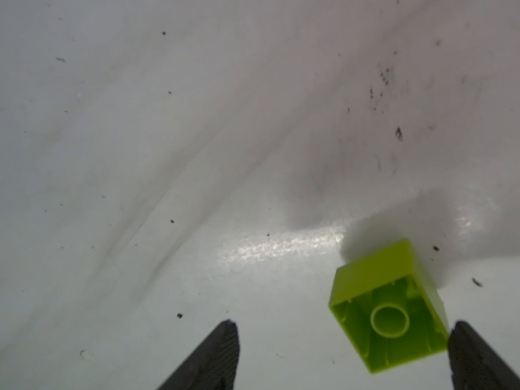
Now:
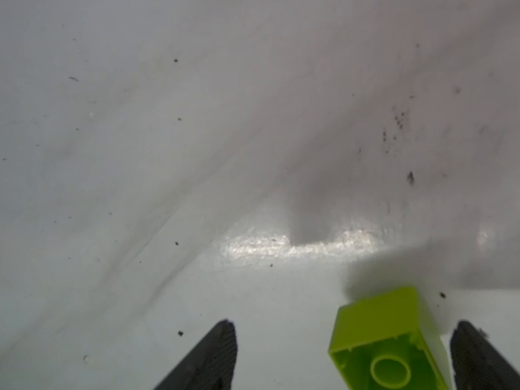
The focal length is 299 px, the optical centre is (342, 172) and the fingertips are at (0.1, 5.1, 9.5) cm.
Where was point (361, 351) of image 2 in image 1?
[360, 304]
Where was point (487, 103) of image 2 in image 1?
[466, 53]
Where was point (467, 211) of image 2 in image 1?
[455, 162]
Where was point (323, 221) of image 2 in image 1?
[317, 184]
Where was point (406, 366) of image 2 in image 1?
[404, 313]
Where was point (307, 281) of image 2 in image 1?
[304, 247]
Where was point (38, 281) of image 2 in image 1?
[31, 275]
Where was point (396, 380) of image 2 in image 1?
[395, 329]
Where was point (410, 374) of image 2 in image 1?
[409, 321]
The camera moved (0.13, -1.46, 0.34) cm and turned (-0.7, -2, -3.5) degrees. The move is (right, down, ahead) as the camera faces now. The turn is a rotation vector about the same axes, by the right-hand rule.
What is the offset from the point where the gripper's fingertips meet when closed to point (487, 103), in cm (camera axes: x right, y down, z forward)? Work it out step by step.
Same point in image 1: (466, 53)
Lens distortion: small
Corrected for the turn = (466, 53) rotated by (0.7, 2, 3.5) degrees = (486, 55)
Parallax in y = 55 − 103 = -48 px
Pixels from centre = 55 − 172 = -117 px
Depth = (focal length × move down − pixels from centre × move ahead) / parallax = (299 × (-1.46) − (-117) × 0.34) / (-48) = (-436.54 − (-39.78)) / (-48) = -396.76 / (-48) = 8.3 cm
Right of the camera = (x − centre x) × depth / focal length = (487 − 342) × 8.3 / 299 = 4.0 cm
Down from the camera = (y − centre y) × depth / focal length = (103 − 172) × 8.3 / 299 = -1.9 cm
Offset = (right, down, depth) − fingertips = (4.0, -1.9, 8.3) − (0.1, 5.1, 9.5) = (3.9, -7.0, -1.2) cm
Between the fingers? no
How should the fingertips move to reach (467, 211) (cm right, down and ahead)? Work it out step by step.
Same point in image 1: (455, 162)
Lens distortion: small
Corrected for the turn = (455, 162) rotated by (0.7, 2, 3.5) degrees = (468, 166)
Parallax in y = 166 − 211 = -45 px
Pixels from centre = 166 − 172 = -6 px
Depth = (focal length × move down − pixels from centre × move ahead) / parallax = (299 × (-1.46) − (-6) × 0.34) / (-45) = (-436.54 − (-2.04)) / (-45) = -434.5 / (-45) = 9.7 cm
Right of the camera = (x − centre x) × depth / focal length = (467 − 342) × 9.7 / 299 = 4.1 cm
Down from the camera = (y − centre y) × depth / focal length = (211 − 172) × 9.7 / 299 = 1.3 cm
Offset = (right, down, depth) − fingertips = (4.1, 1.3, 9.7) − (0.1, 5.1, 9.5) = (4.0, -3.8, 0.2) cm
Between the fingers? no
